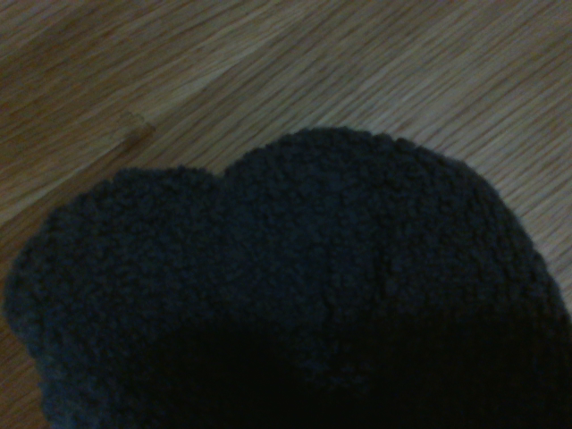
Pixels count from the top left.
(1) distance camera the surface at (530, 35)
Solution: 17 centimetres
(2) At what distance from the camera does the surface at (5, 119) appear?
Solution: 18 centimetres
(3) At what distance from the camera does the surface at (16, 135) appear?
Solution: 18 centimetres
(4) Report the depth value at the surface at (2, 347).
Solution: 17 centimetres
